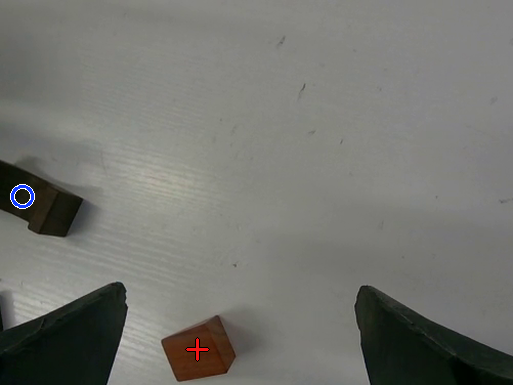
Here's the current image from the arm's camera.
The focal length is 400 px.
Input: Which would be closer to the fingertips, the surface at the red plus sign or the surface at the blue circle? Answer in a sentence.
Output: The closer one is the surface at the red plus sign.
